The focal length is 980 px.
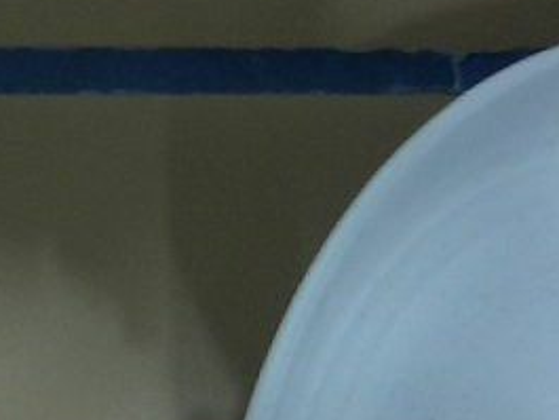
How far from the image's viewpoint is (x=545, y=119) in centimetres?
18.0

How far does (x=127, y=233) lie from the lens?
0.208 m

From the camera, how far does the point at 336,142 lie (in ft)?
0.695

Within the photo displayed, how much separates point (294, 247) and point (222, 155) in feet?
0.086

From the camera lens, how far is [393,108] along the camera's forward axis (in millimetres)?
213

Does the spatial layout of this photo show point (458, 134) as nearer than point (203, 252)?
Yes

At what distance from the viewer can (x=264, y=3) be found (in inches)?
7.96

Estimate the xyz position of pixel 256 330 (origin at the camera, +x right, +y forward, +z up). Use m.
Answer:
(-0.005, 0.219, -0.027)

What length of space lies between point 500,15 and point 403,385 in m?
0.081

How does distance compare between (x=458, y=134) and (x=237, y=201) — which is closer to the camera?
(x=458, y=134)

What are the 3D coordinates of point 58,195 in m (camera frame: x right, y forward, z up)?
(-0.047, 0.203, 0.003)

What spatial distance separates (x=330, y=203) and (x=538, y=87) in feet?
0.192

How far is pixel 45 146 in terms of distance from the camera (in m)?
0.200

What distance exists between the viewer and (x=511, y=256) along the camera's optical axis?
0.192 meters

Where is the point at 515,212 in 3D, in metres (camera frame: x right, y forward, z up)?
(0.044, 0.189, 0.000)

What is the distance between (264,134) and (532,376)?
0.072 meters

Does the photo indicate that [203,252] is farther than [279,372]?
Yes

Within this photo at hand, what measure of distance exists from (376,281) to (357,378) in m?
0.018

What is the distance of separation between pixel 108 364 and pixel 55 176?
44mm

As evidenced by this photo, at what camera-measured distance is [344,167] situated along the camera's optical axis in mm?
214

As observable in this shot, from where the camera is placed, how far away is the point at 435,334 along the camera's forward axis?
0.189 m
